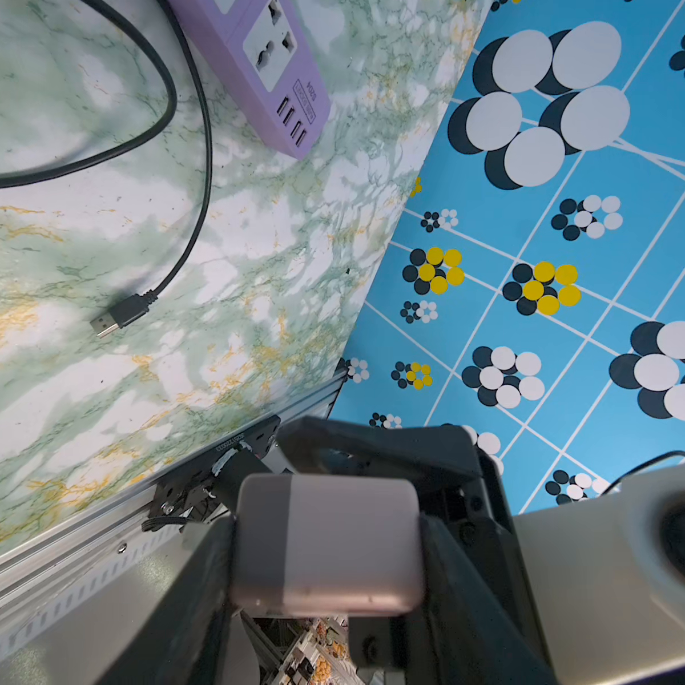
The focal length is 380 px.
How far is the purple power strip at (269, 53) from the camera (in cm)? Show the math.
Real span ~ 5.4 cm
Edges: (225, 86), (301, 31)
Span in pixels = sqrt((301 - 225)**2 + (86 - 31)**2) = 94 px
Depth = focal length * real span / span in pixels = 380 * 5.4 / 94 = 21.8 cm
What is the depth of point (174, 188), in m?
0.24
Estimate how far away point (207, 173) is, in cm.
25.0
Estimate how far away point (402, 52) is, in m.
0.38
